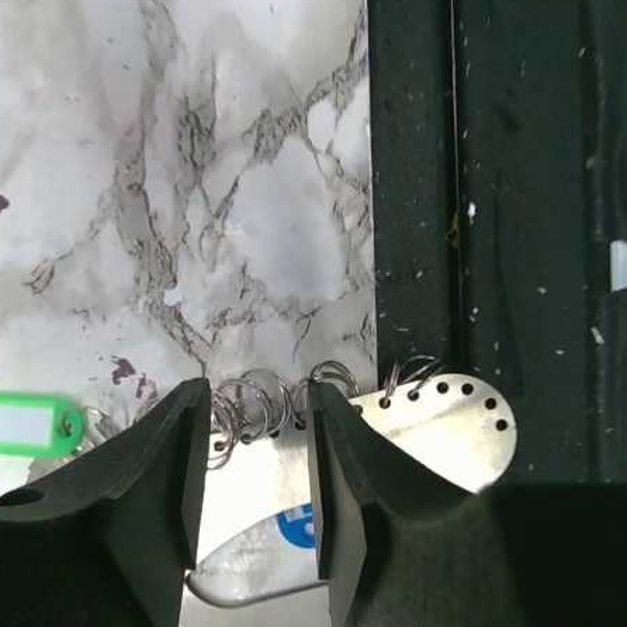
> Which of the green tag at pixel (42,426) or the blue tag at pixel (295,522) has the larger y coordinate if y increases upward in the image?
The green tag.
> Pushing the blue tag at pixel (295,522) in a straight line until it touches the green tag at pixel (42,426): which way does the blue tag at pixel (295,522) travel in the camera's view, right or left?
Left.
